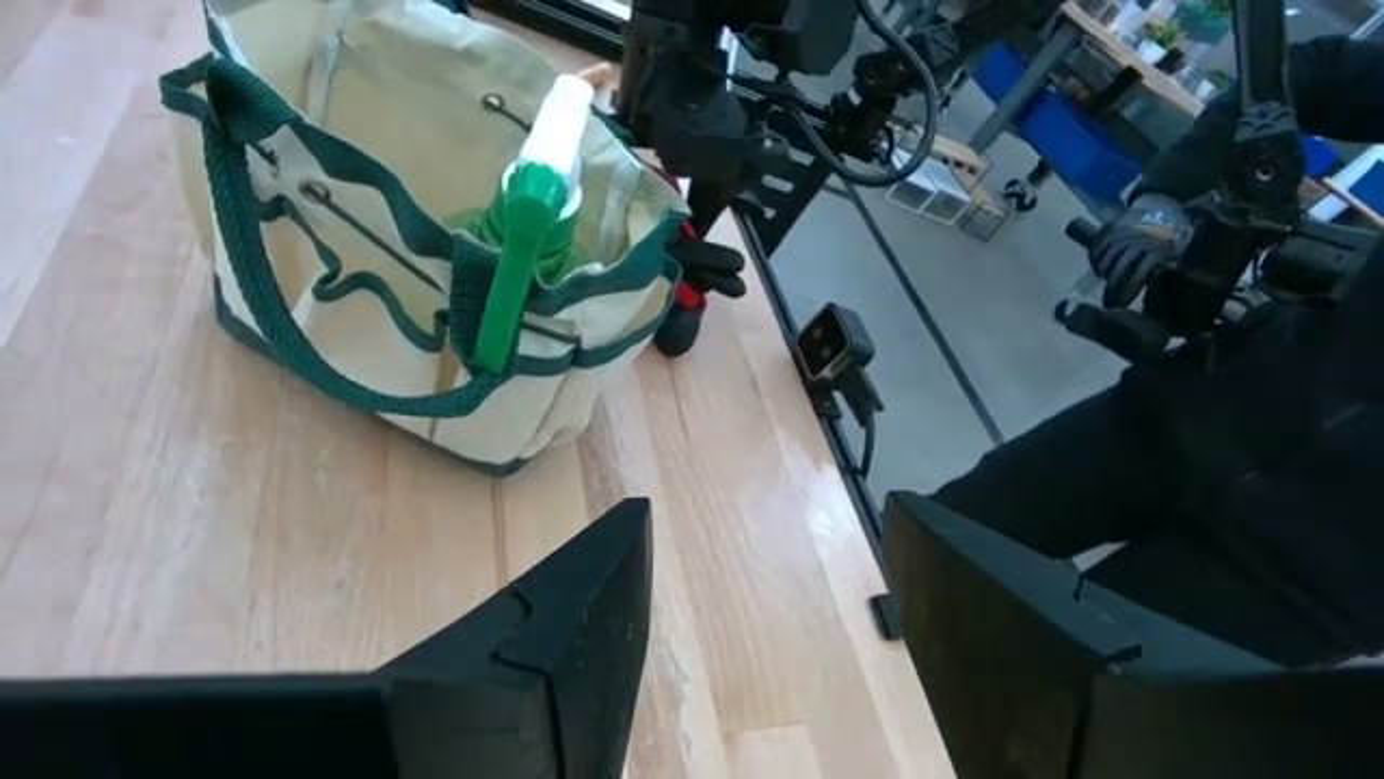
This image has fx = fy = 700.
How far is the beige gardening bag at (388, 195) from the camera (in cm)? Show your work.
Actual span ≈ 19.6 cm
Opposite edges: (178, 70), (642, 348)
Span in pixels = √((642 − 178)² + (348 − 70)²) = 541 px
Depth = focal length × actual span ÷ span in pixels = 700 × 19.6 ÷ 541 = 25.4 cm
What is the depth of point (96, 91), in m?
0.38
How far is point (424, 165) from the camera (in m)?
0.34
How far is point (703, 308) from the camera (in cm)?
47.3
